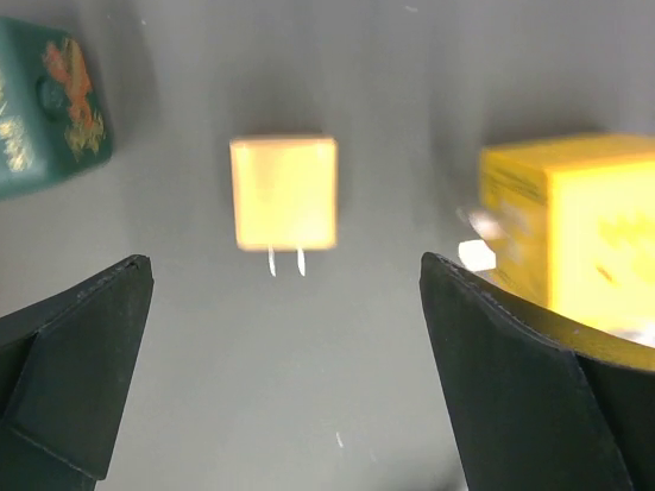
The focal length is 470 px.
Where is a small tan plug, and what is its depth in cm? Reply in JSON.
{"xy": [282, 192], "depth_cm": 17.8}
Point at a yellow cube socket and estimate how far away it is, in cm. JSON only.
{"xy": [572, 232], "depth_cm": 14.9}
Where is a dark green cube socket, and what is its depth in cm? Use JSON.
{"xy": [1, 117], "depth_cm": 14.7}
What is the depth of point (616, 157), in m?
0.16
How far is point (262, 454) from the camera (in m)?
0.24
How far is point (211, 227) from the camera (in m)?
0.21
